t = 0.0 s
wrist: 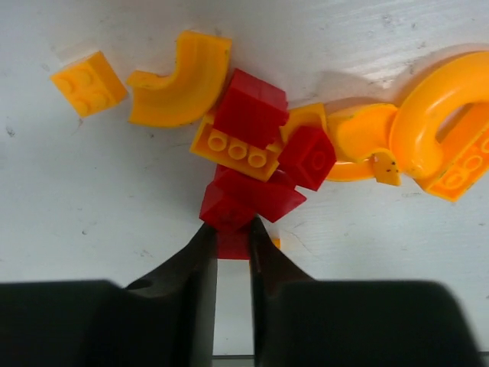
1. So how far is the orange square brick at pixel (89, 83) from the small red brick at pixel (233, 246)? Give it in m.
A straight line from the orange square brick at pixel (89, 83) to the small red brick at pixel (233, 246) would be 0.085 m long.
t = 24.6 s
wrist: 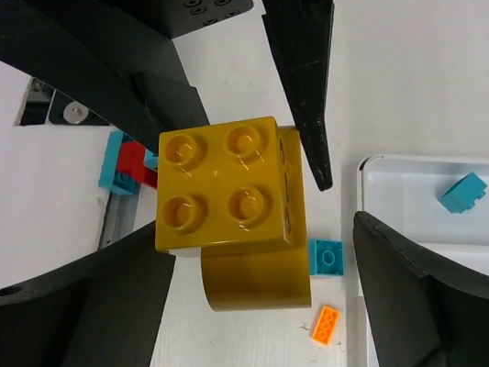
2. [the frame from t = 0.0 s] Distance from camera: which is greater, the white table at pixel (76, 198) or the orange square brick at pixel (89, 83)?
Comparing how far the white table at pixel (76, 198) and the orange square brick at pixel (89, 83) are from the camera, the farther is the white table.
